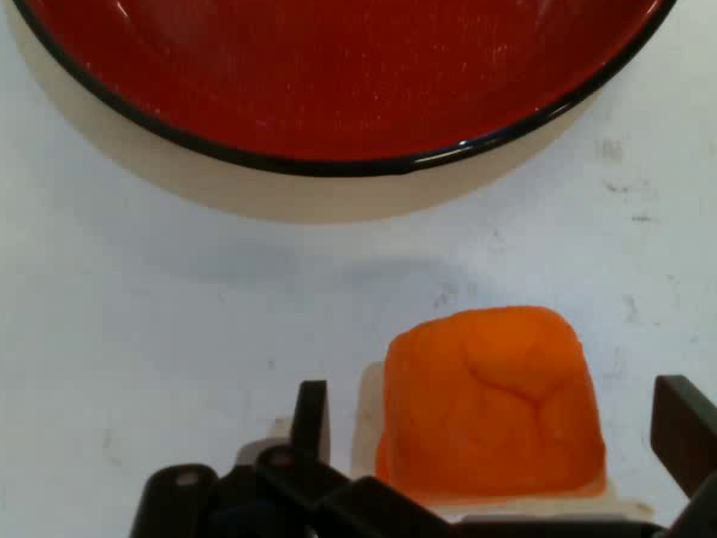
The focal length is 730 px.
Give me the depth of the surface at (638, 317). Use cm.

About 24.4 cm

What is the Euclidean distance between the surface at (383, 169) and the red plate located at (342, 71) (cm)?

About 5.9 cm

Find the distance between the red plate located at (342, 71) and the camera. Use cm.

About 26.6 cm

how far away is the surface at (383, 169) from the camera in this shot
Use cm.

About 22.5 cm

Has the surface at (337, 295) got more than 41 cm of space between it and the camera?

No

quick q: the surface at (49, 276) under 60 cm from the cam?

Yes

